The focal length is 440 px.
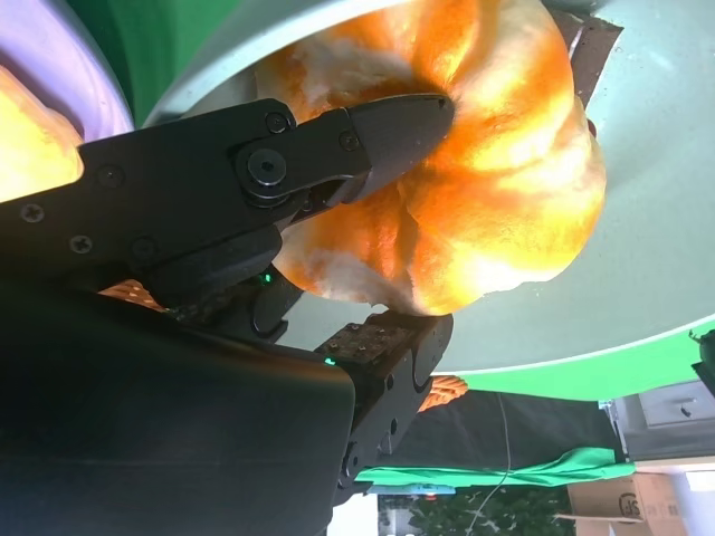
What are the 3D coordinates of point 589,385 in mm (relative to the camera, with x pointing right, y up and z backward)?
(336, -177, -639)

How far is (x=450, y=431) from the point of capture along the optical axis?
0.958 metres

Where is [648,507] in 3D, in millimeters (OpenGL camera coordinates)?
(1212, -1022, -1821)

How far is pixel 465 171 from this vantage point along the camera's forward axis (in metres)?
0.110

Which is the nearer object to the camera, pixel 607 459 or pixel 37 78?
pixel 37 78

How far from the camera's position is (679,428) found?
1.736m

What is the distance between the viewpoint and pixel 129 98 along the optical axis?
0.588 ft

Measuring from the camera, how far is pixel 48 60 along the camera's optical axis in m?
0.163

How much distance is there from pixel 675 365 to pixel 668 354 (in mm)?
58

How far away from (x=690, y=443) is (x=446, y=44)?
217.8cm

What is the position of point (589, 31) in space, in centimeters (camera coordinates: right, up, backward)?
(7.7, 8.0, -14.6)

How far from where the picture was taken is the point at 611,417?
1.121 metres

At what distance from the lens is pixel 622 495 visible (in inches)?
73.85

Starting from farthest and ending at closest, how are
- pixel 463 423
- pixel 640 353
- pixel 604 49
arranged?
pixel 463 423, pixel 640 353, pixel 604 49

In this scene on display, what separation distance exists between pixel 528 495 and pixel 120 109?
14.549 feet

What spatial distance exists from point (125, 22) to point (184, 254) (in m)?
0.132

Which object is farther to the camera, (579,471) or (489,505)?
(489,505)

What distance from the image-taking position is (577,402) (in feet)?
3.523

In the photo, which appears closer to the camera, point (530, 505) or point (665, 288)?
point (665, 288)

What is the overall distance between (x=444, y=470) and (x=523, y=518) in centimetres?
358.2

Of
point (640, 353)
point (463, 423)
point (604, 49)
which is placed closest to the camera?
point (604, 49)

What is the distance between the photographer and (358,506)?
6.019ft

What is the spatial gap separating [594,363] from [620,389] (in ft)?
0.527
